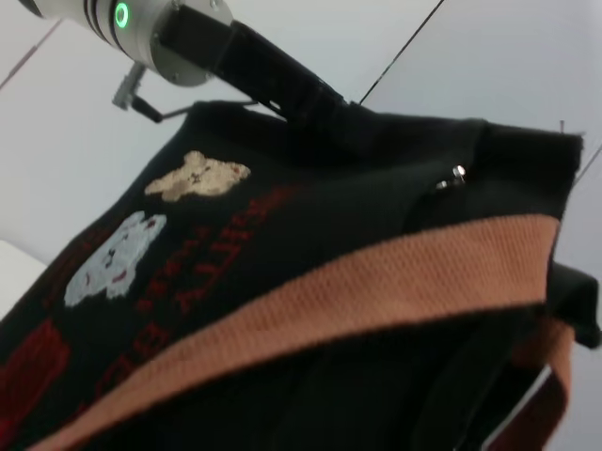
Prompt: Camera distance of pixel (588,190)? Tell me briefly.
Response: Pixel (588,190) is at a depth of 64.0 cm.

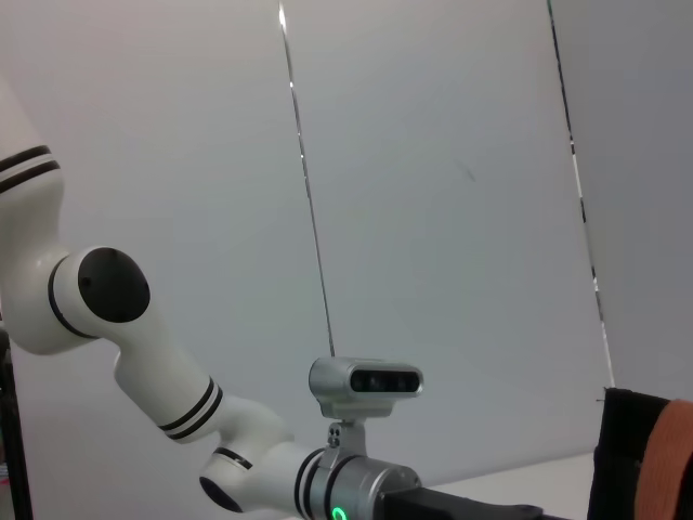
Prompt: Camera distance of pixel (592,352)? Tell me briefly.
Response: Pixel (592,352) is at a depth of 102.5 cm.

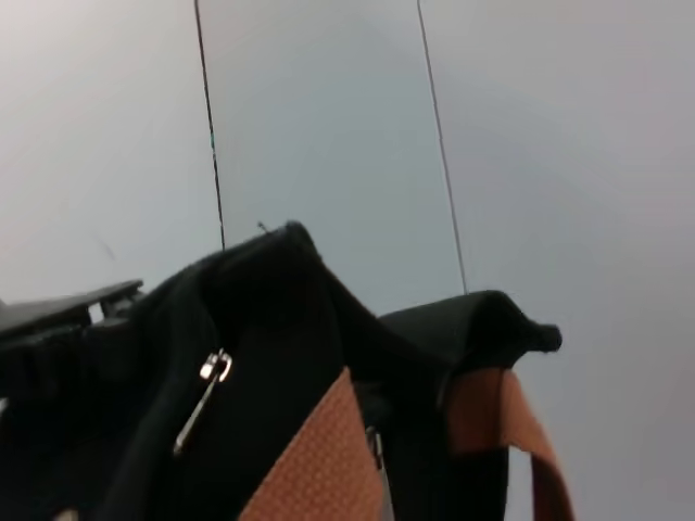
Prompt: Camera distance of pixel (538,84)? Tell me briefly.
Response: Pixel (538,84) is at a depth of 59.7 cm.

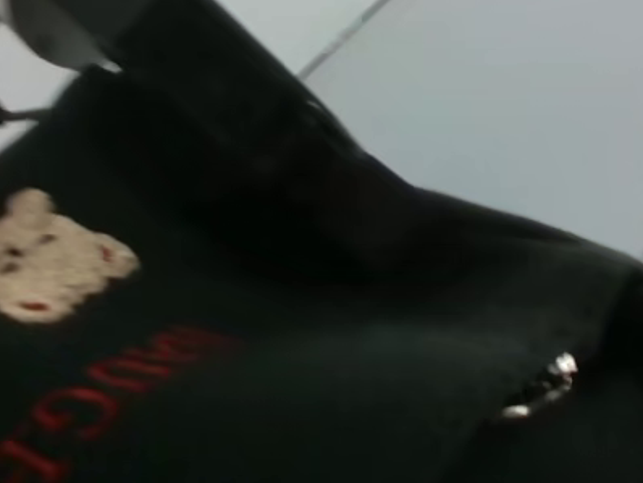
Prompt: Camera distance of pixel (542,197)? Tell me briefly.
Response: Pixel (542,197) is at a depth of 77.0 cm.

